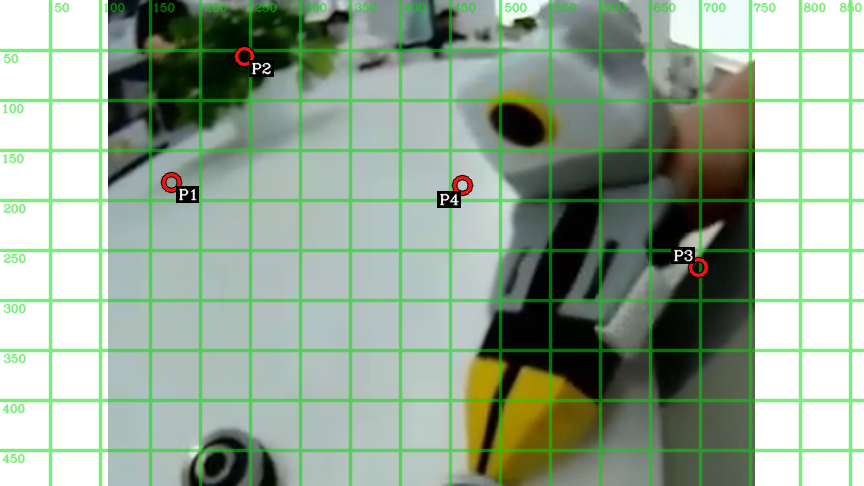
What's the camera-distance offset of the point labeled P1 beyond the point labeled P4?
roughly 26.7 centimeters
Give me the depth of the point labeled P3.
roughly 18.9 centimeters
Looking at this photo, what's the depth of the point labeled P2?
roughly 60.1 centimeters
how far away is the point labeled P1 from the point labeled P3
roughly 79.4 centimeters
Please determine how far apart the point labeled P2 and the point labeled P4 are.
roughly 50.2 centimeters
